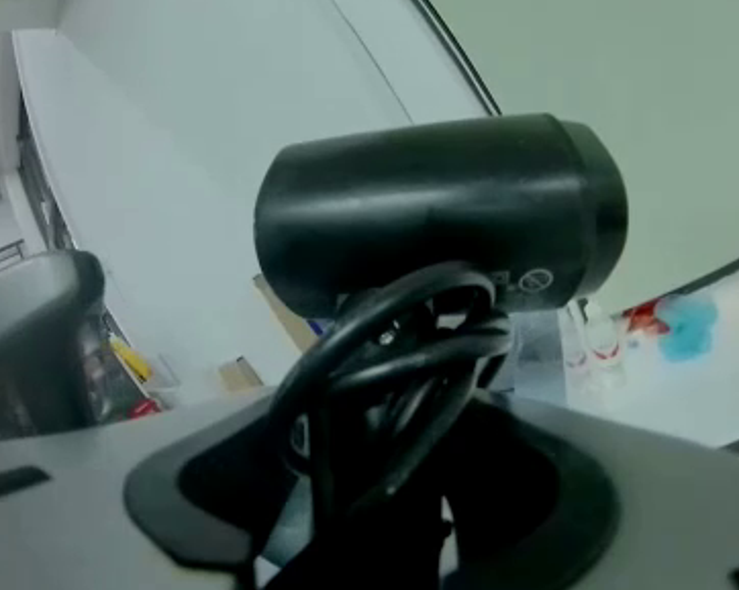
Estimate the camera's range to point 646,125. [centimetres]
approximately 41.1 centimetres
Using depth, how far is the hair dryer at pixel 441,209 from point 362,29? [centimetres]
approximately 48.4 centimetres
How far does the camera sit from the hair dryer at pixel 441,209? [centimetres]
approximately 9.4 centimetres
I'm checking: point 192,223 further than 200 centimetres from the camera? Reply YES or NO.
NO
